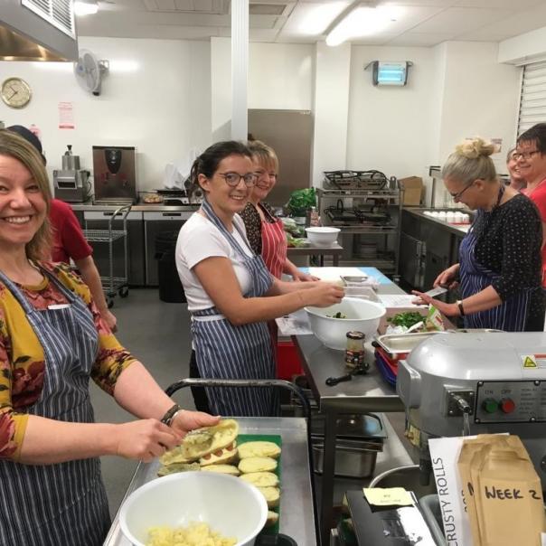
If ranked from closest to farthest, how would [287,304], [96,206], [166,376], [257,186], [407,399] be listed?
1. [407,399]
2. [287,304]
3. [257,186]
4. [166,376]
5. [96,206]

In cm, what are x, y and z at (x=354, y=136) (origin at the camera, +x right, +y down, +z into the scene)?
(98, -164, 637)

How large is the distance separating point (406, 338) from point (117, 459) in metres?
1.84

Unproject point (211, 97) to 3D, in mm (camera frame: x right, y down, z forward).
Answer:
(-735, -2088, 6289)

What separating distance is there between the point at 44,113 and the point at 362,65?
147 inches

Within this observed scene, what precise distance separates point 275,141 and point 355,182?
110 centimetres

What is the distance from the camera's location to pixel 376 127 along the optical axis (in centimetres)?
635

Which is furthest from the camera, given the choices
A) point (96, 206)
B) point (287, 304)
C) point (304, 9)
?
point (96, 206)

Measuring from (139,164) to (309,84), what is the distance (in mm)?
2260

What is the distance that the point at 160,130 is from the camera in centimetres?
637

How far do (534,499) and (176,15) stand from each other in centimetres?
514

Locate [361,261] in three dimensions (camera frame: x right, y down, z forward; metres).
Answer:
(1.02, -0.13, 6.15)

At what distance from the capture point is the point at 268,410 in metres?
2.02

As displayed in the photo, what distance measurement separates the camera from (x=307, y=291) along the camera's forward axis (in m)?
1.84

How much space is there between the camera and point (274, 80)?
623 cm

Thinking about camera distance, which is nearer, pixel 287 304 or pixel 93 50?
pixel 287 304

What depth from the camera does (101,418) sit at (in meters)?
3.15

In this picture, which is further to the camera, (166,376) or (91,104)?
(91,104)

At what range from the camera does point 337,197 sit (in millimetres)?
5801

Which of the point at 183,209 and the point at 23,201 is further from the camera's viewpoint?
the point at 183,209

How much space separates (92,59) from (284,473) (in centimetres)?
567

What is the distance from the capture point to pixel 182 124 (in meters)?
6.40

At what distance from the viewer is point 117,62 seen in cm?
614
